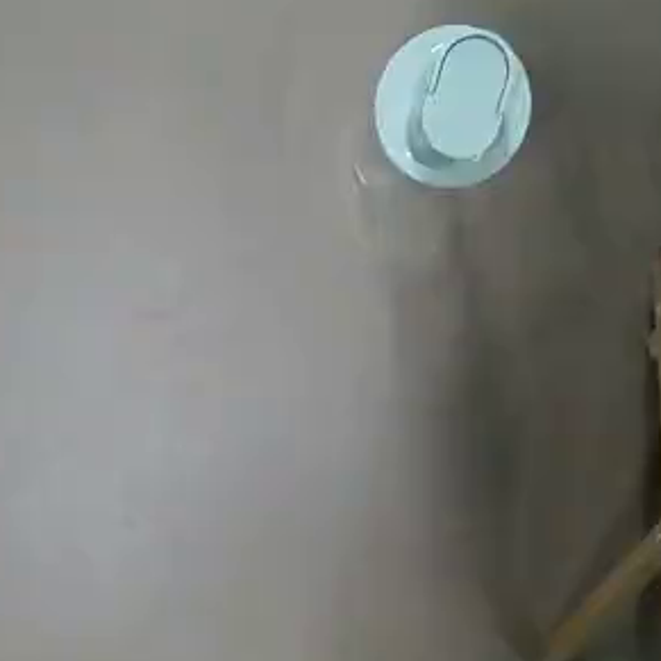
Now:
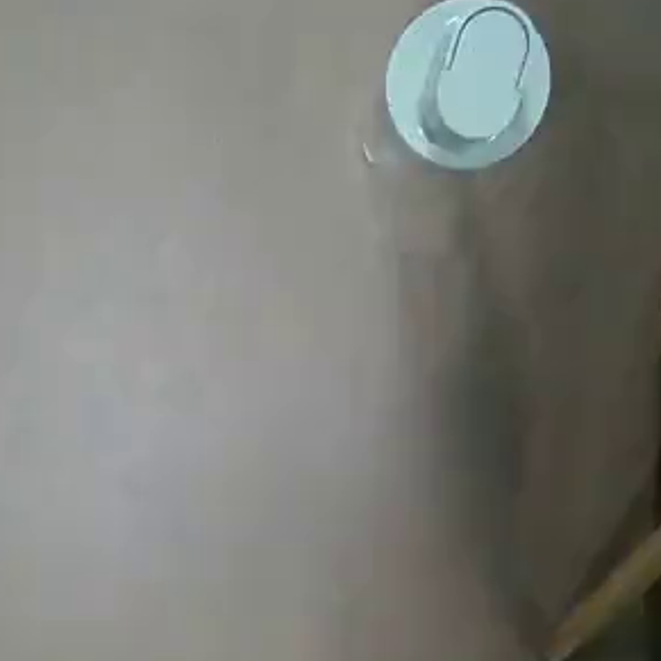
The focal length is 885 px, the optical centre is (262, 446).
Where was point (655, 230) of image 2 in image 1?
[639, 246]
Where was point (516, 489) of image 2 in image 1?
[507, 500]
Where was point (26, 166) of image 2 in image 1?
[27, 188]
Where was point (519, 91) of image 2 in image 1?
[500, 115]
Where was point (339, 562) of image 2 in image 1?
[334, 573]
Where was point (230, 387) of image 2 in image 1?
[226, 402]
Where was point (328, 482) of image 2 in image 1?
[322, 495]
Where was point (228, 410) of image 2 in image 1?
[224, 424]
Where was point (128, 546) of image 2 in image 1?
[126, 558]
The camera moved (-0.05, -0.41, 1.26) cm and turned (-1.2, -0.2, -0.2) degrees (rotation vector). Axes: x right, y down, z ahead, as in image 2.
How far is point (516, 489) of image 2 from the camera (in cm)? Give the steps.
Same point in image 1: (507, 500)
Lens distortion: small
With the camera's turn undone = (507, 500) rotated by (1.2, 0.2, 0.2) degrees = (510, 482)
Disparity in y = 482 - 489 = -7 px, too small to triangulate
Estimated depth ~ 60.6 cm
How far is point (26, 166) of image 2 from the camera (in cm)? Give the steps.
Same point in image 1: (27, 188)
Lens distortion: small
With the camera's turn undone = (27, 188) rotated by (1.2, 0.2, 0.2) degrees = (30, 167)
Disparity in x = 30 - 26 = 4 px, too small to triangulate
Estimated depth ~ 55.7 cm
